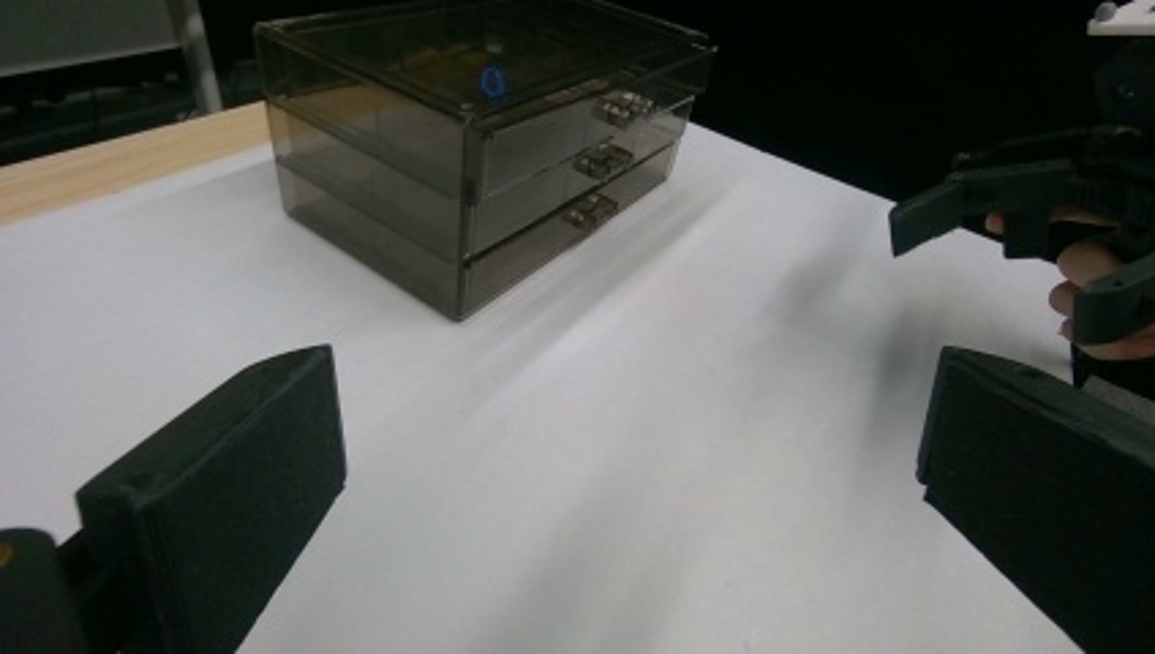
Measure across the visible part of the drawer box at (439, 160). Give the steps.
True size ~ 25.3 cm
Endpoints: (279, 182), (684, 127)
Size in the image = sqrt((684 - 279)**2 + (182 - 127)**2) = 409 px
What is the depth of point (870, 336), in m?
0.348
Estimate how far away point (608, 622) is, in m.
0.202
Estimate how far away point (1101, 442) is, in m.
0.062
